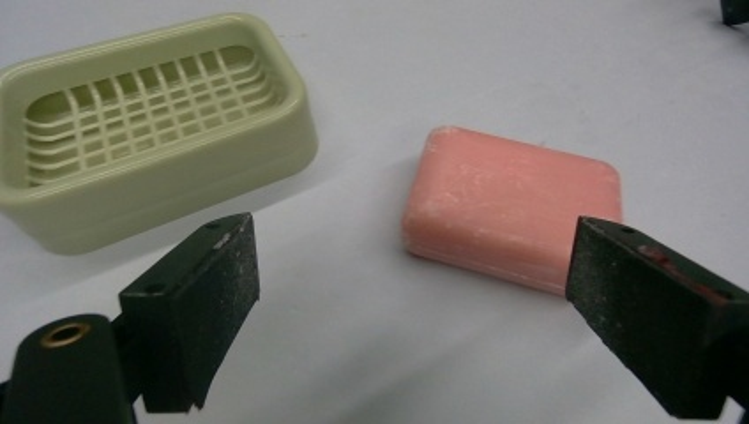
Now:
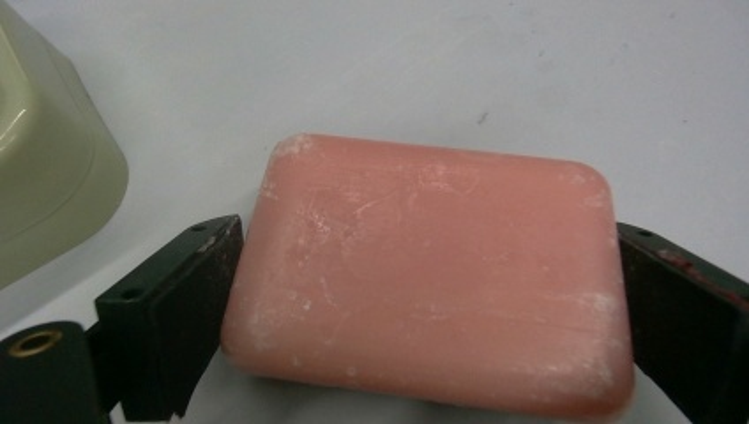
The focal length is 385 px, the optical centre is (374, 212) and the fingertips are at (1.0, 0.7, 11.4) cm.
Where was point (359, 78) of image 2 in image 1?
[464, 109]
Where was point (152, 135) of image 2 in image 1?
[332, 124]
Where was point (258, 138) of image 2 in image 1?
[400, 135]
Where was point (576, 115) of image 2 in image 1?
[603, 151]
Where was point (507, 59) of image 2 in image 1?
[560, 112]
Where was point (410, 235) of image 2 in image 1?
[510, 179]
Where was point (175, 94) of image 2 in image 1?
[346, 103]
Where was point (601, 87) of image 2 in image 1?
[621, 137]
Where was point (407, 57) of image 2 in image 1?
[494, 102]
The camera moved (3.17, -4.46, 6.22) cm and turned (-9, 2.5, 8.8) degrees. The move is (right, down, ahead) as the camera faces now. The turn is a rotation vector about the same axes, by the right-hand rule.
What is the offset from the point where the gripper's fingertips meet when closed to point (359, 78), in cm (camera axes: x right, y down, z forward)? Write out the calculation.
In image 1: (464, 109)
Lens distortion: small
Corrected for the turn = (464, 109) rotated by (9, -2.5, -8.8) degrees = (429, 30)
Shift in x = 429 − 359 = 70 px
Pixels from centre = 429 − 374 = 55 px
Depth = (focal length × move right − pixels from centre × move ahead) / shift = (385 × 3.17 − 55 × 6.22) / 70 = (1220.45 − 342.1) / 70 = 878.35 / 70 = 12.5 cm
Right of the camera = (x − centre x) × depth / focal length = (359 − 374) × 12.5 / 385 = -0.5 cm
Down from the camera = (y − centre y) × depth / focal length = (78 − 212) × 12.5 / 385 = -4.4 cm
From the fingertips = (right, down, depth) − fingertips = (-0.5, -4.4, 12.5) − (1.0, 0.7, 11.4) = (-1.5, -5.1, 1.1) cm
Between the fingers? no
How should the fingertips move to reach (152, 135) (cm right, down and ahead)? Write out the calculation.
In image 1: (332, 124)
Lens distortion: small
Corrected for the turn = (332, 124) rotated by (9, -2.5, -8.8) degrees = (294, 66)
Shift in x = 294 − 152 = 142 px
Pixels from centre = 294 − 374 = -80 px
Depth = (focal length × move right − pixels from centre × move ahead) / shift = (385 × 3.17 − (-80) × 6.22) / 142 = (1220.45 − (-497.6)) / 142 = 1718.05 / 142 = 12.1 cm
Right of the camera = (x − centre x) × depth / focal length = (152 − 374) × 12.1 / 385 = -7.0 cm
Down from the camera = (y − centre y) × depth / focal length = (135 − 212) × 12.1 / 385 = -2.4 cm
From the fingertips = (right, down, depth) − fingertips = (-7.0, -2.4, 12.1) − (1.0, 0.7, 11.4) = (-8.0, -3.1, 0.7) cm
Between the fingers? no
